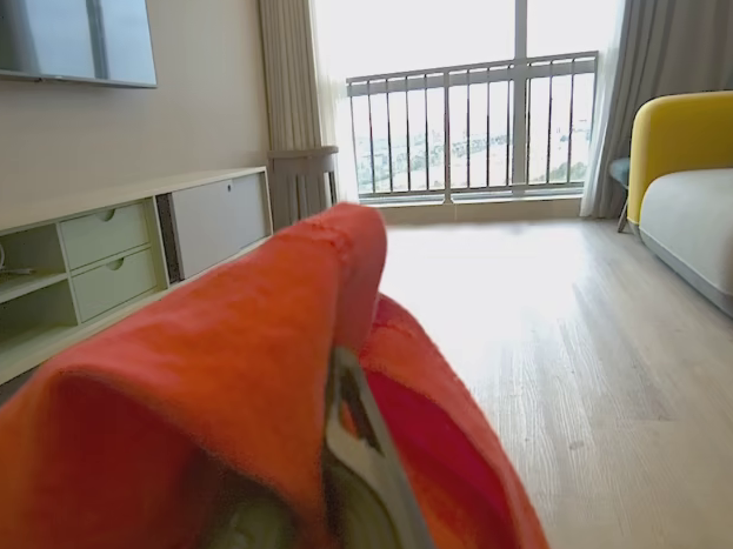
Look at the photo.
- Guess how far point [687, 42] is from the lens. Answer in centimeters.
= 309.8
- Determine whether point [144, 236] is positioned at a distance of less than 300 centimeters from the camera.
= Yes
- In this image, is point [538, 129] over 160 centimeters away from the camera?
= Yes
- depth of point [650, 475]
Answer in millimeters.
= 1081
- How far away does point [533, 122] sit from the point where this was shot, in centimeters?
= 358.9
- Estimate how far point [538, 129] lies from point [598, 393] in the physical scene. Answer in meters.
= 2.523
